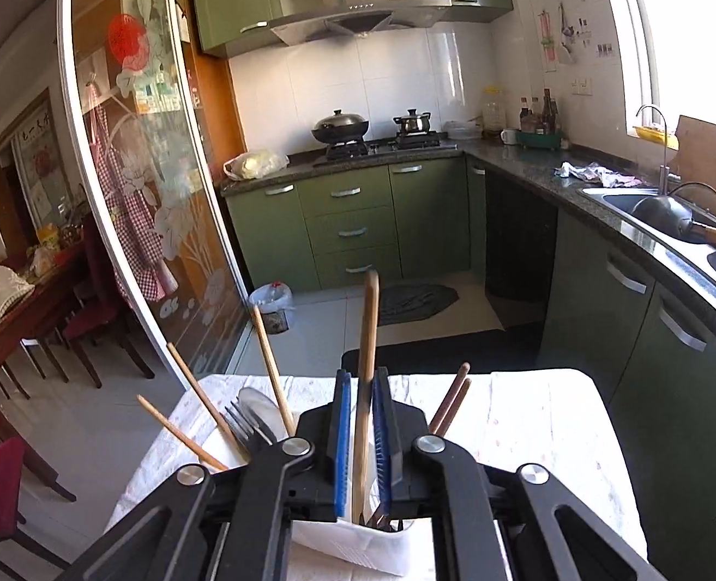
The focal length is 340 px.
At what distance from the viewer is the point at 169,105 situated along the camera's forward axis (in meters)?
1.173

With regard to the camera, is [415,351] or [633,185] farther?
[415,351]

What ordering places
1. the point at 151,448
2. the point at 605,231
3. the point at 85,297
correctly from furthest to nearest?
1. the point at 85,297
2. the point at 605,231
3. the point at 151,448

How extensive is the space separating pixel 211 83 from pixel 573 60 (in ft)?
6.336

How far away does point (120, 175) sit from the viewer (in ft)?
2.906

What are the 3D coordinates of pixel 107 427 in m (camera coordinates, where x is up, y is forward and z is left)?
(-0.705, 1.291, 1.314)

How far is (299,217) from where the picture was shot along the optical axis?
1717mm

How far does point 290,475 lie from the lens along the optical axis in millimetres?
69

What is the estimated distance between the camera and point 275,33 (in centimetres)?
135.3

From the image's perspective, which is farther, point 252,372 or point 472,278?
point 472,278

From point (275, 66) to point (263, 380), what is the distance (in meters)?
2.060

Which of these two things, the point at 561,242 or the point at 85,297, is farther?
the point at 85,297

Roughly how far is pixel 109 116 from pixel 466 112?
78.47 inches

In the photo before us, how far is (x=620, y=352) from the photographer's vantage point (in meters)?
0.554

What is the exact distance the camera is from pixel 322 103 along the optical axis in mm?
1886

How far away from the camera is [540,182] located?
85.6 cm

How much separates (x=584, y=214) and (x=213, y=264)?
60.10 inches

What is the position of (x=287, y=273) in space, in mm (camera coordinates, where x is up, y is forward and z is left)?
(98, 1897, 405)

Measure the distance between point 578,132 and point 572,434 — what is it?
1.554 m

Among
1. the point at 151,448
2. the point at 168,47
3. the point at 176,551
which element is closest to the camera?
the point at 176,551

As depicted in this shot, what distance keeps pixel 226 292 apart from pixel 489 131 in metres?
1.856

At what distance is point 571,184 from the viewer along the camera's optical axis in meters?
0.808

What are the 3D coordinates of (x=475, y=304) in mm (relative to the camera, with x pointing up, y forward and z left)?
(-73, 1715, -623)
